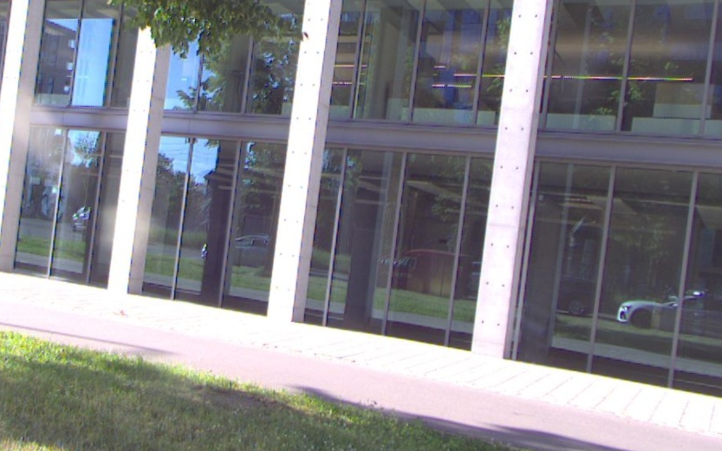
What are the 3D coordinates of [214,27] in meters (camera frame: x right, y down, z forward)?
(-1.03, -1.34, 5.94)

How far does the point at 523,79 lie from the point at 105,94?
12.0 metres

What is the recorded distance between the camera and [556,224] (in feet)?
56.8

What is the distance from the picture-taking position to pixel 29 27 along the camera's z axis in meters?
18.5

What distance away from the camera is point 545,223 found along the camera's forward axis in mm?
17421

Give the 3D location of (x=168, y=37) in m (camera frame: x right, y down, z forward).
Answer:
(-1.62, -1.53, 7.06)

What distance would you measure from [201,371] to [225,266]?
9.10m

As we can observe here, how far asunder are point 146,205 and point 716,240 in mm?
10288

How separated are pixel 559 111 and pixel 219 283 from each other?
8397 mm

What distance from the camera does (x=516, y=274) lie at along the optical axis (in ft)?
46.5

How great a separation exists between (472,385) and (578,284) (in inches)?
205

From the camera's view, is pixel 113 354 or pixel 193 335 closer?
pixel 113 354

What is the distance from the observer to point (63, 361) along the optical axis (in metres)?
8.75

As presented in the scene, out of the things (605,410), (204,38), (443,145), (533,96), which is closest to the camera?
(204,38)

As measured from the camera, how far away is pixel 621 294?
15.3 meters

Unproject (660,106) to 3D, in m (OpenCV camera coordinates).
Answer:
(7.86, -3.07, 24.54)

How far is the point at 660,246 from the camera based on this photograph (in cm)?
1519

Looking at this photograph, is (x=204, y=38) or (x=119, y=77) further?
(x=119, y=77)

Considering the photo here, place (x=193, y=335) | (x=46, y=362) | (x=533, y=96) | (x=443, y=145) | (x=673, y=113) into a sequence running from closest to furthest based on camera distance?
(x=46, y=362)
(x=193, y=335)
(x=533, y=96)
(x=443, y=145)
(x=673, y=113)

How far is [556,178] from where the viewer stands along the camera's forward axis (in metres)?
17.4

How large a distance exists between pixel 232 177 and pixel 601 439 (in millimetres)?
12919

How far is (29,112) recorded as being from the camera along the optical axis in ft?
61.4

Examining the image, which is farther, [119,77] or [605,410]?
[119,77]
